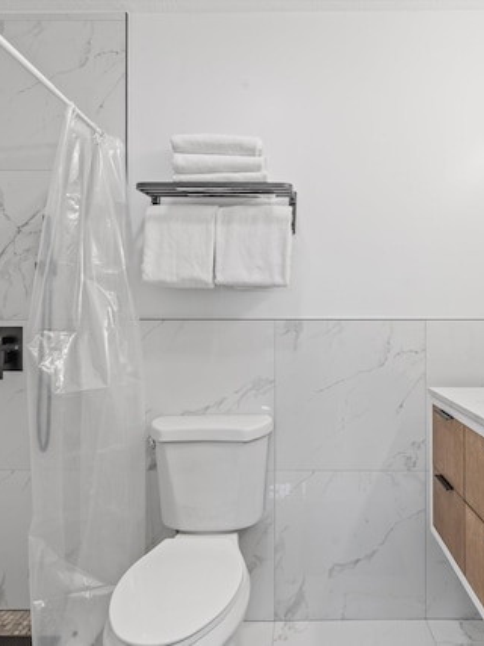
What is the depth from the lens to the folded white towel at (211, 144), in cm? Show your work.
Edges: (170, 143), (263, 146)
True size across the view ≈ 30.5 cm
Apparent size = √((263 - 170)² + (146 - 143)²) = 93 px
Focal length ≈ 480 px
Depth = focal length × true size / apparent size = 480 × 30.5 / 93 = 157.4 cm
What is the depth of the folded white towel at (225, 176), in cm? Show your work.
Edges: (172, 176), (266, 176)
True size across the view ≈ 31.3 cm
Apparent size = 266 - 172 = 94 px
Depth = focal length × true size / apparent size = 480 × 31.3 / 94 = 159.8 cm
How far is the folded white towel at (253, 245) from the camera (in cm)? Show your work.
Edges: (253, 205), (253, 286)
True size across the view ≈ 27.5 cm
Apparent size = 286 - 205 = 81 px
Depth = focal length × true size / apparent size = 480 × 27.5 / 81 = 163.0 cm
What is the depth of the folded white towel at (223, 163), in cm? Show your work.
Edges: (171, 163), (264, 163)
True size across the view ≈ 30.6 cm
Apparent size = 264 - 171 = 93 px
Depth = focal length × true size / apparent size = 480 × 30.6 / 93 = 157.9 cm
